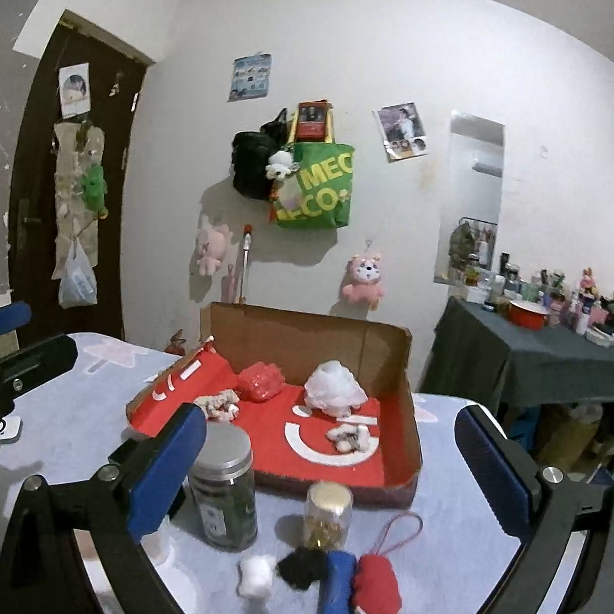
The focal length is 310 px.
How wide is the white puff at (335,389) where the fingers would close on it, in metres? 0.086 metres.
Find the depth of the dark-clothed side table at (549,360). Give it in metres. 0.792 metres.
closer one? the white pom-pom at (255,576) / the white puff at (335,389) The white pom-pom.
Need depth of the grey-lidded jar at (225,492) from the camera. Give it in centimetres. 20.5 centimetres.
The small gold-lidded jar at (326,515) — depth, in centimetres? 22.3 centimetres.
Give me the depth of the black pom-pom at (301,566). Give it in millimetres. 207 millimetres.
